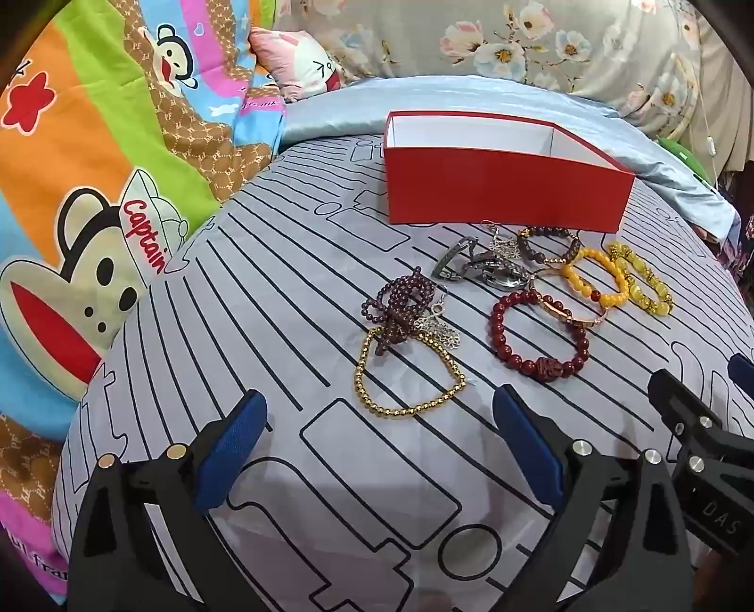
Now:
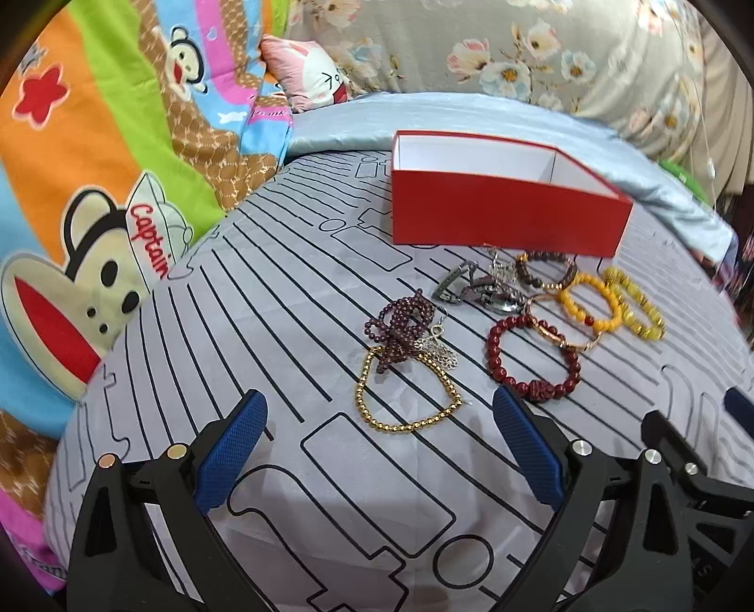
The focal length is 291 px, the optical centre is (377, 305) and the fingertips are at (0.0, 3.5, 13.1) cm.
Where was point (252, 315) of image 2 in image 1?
[248, 303]
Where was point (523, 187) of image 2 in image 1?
[522, 161]
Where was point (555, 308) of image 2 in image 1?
[560, 283]
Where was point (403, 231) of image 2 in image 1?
[400, 211]
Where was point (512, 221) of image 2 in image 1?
[511, 196]
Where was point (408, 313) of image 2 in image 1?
[407, 292]
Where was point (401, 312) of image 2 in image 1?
[400, 292]
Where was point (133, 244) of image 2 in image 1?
[128, 240]
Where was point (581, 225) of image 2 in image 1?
[582, 200]
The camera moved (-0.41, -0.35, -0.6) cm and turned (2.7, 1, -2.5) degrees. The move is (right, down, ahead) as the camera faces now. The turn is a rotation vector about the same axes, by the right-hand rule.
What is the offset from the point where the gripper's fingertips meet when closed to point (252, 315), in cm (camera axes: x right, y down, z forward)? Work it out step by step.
In image 1: (248, 303)
Lens distortion: small
With the camera's turn undone = (248, 303) rotated by (-2.7, -1, 2.5) degrees = (242, 311)
Disparity in x = 242 - 252 = -10 px
Pixels from centre = 242 - 377 = -135 px
Depth = (focal length * move right - pixels from centre * move ahead) / disparity = (291 * (-0.41) - (-135) * (-0.6)) / (-10) = (-119.31 - 81) / (-10) = -200.31 / (-10) = 20.0 cm
Right of the camera: about -9.2 cm
Down from the camera: about 0.7 cm
Offset = (right, down, depth) - fingertips = (-9.2, 0.7, 20.0) - (0.0, 3.5, 13.1) = (-9.2, -2.8, 6.9) cm
If I closed now, would that point be between the fingertips? no
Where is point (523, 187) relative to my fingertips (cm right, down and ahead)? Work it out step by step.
In image 1: (522, 161)
Lens distortion: too large to triangulate
Depth by eye: about 18.8 cm
Right of the camera: about 11.2 cm
Down from the camera: about -9.0 cm
Offset = (right, down, depth) - fingertips = (11.2, -9.0, 18.8) - (0.0, 3.5, 13.1) = (11.2, -12.5, 5.7) cm
If I closed now, would that point be between the fingertips? no
